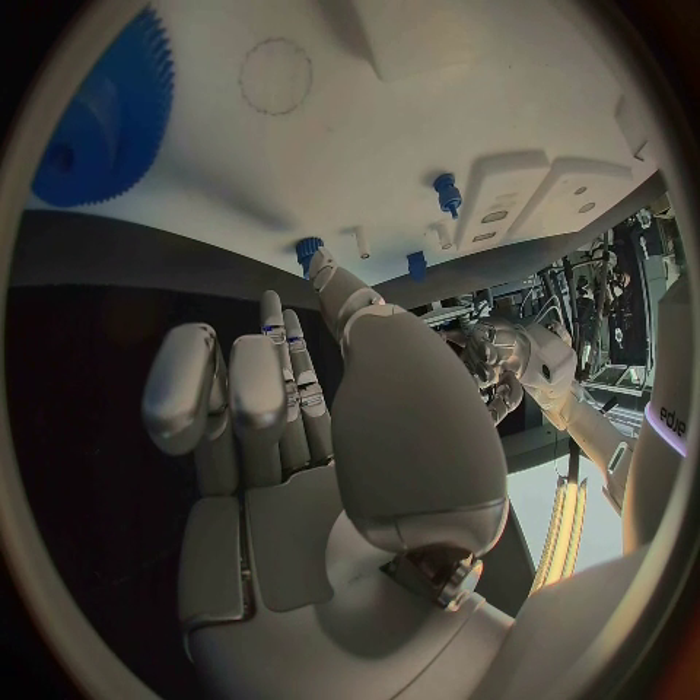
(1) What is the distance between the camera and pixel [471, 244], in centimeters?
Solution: 17.4 cm
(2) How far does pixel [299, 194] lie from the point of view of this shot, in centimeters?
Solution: 9.1 cm
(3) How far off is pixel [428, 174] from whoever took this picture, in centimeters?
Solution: 9.0 cm
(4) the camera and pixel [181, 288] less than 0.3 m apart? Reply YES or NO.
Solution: YES
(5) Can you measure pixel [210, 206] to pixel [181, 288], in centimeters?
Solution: 11.0 cm
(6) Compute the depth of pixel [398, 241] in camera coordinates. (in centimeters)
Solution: 16.9 cm
